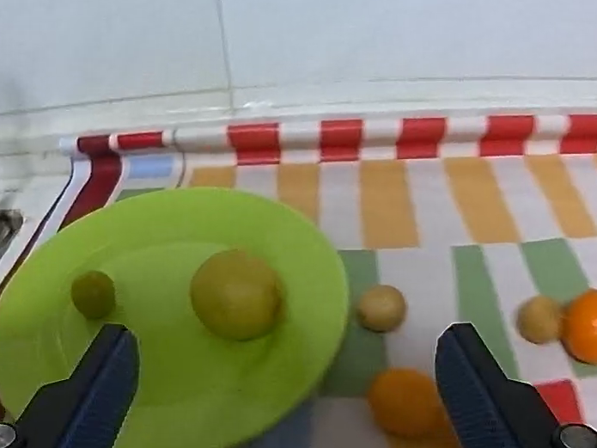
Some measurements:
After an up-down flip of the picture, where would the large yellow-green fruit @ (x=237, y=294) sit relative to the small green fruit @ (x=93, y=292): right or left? right
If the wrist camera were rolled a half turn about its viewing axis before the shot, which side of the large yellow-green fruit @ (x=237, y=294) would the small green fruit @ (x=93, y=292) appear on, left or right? right
